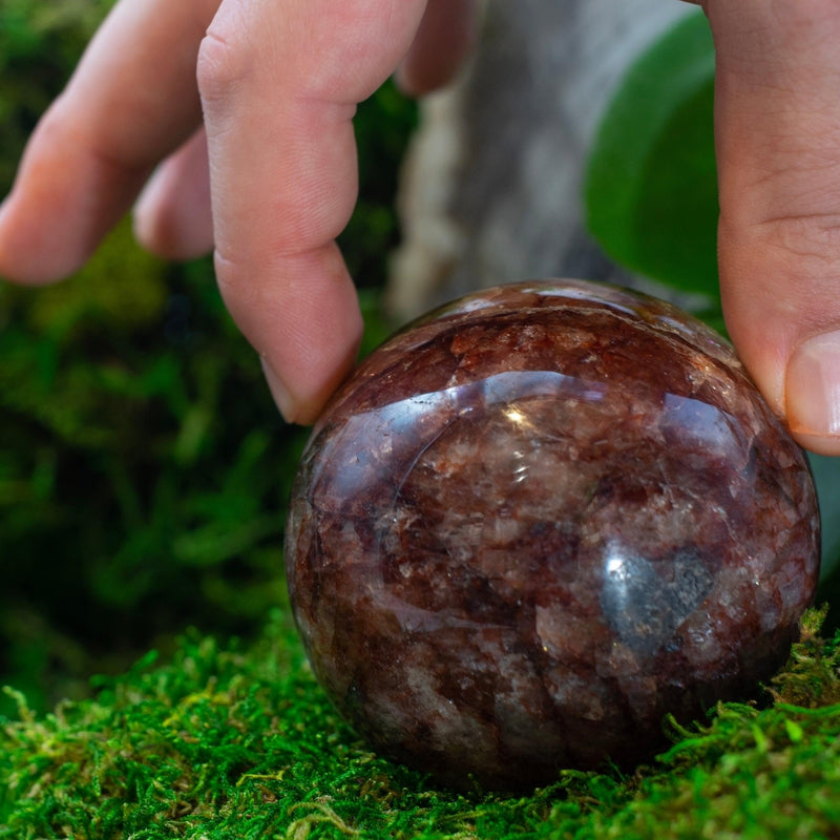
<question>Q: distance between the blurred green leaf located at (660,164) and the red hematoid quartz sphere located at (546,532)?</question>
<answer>9.3 cm</answer>
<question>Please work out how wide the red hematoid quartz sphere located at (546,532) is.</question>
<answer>5.9 cm</answer>
